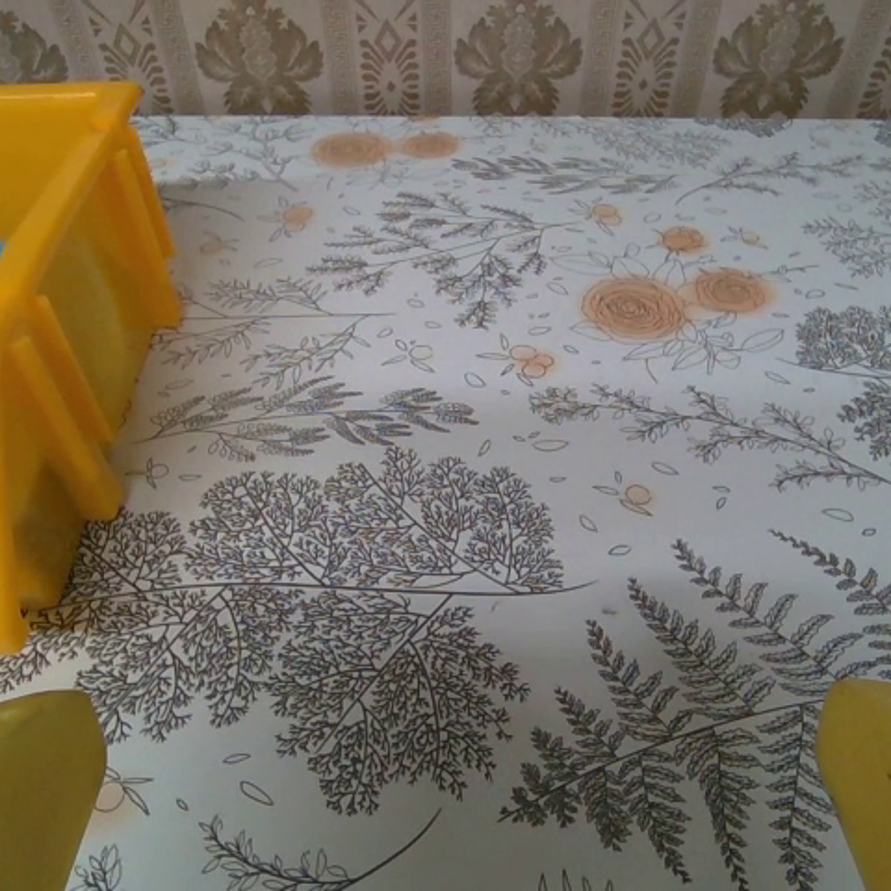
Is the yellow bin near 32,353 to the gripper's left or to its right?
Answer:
Left.
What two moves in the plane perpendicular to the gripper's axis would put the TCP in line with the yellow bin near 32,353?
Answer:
9.5 cm to the left and 2.2 cm up.
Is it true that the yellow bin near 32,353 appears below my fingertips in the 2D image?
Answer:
No.
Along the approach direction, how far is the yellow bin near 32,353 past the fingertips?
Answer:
About 8.6 cm.
